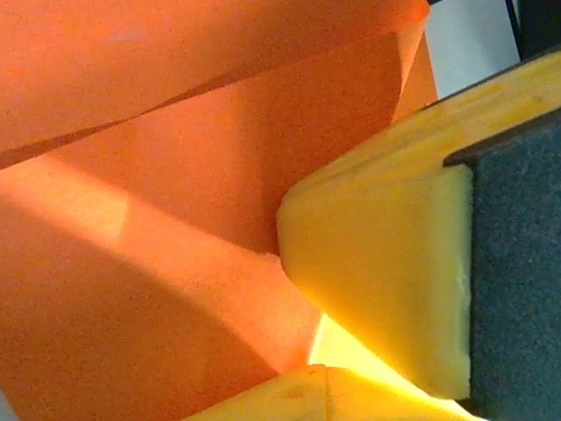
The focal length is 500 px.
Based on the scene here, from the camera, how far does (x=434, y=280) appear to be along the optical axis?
0.062m

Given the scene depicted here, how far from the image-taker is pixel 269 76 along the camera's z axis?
8.9 cm

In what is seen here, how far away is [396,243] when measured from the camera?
0.066 meters

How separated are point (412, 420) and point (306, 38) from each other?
6.9cm

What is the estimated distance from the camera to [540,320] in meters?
0.059

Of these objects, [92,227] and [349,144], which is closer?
[92,227]

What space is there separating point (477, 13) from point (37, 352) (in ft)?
0.413

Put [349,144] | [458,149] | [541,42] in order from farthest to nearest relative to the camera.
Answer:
[541,42] → [349,144] → [458,149]

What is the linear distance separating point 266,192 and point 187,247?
18 mm

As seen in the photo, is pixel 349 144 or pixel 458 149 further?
pixel 349 144

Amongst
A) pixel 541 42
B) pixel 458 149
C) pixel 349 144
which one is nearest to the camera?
pixel 458 149

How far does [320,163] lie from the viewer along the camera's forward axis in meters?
0.096

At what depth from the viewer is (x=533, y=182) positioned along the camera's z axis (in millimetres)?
55

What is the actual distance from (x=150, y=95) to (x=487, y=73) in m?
0.095

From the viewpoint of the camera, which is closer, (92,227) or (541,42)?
(92,227)

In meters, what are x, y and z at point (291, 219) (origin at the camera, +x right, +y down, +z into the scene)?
(0.002, 0.002, 0.085)

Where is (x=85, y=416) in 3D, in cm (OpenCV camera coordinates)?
(-2.8, 2.9, 7.3)

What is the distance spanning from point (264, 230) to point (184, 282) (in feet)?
0.056

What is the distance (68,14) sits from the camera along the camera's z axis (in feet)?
0.233

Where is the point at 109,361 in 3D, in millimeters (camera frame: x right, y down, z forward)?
(-25, 22, 75)

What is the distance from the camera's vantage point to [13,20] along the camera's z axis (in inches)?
2.64

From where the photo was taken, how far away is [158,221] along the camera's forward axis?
0.079 m

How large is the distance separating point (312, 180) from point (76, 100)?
0.128 ft
